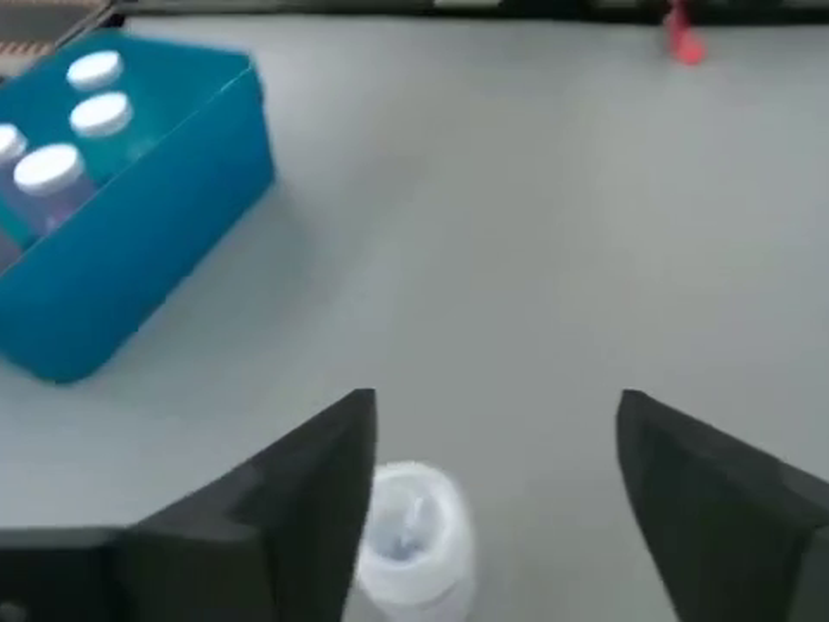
Q: Would a small leftward step of the gripper, as seen by the wrist camera, shrink its side-to-side gap to the white-capped bottle at (52, 180)?
A: yes
Q: Would rotating the camera to the right push the teal bin at (52, 318) further from the centre of view?
A: yes
